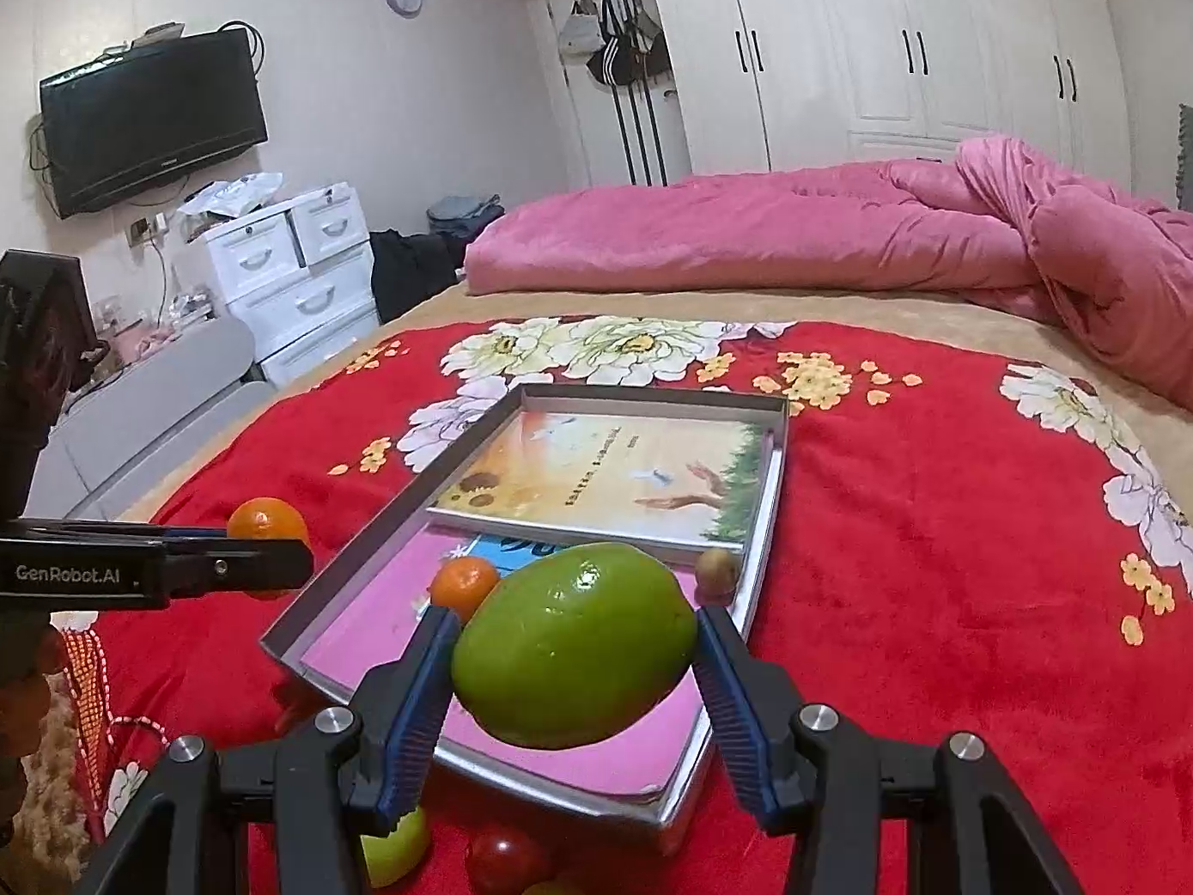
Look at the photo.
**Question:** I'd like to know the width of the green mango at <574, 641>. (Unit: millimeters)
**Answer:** The green mango at <574, 641>: about 51 millimeters.

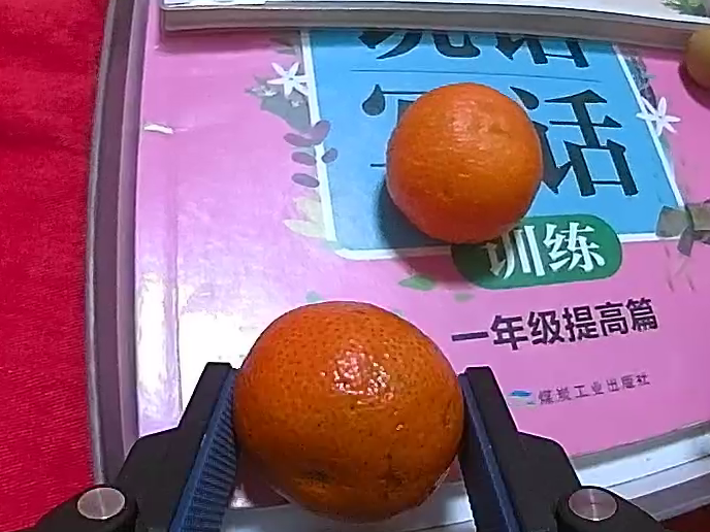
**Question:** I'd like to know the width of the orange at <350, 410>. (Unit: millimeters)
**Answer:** The orange at <350, 410>: about 39 millimeters.

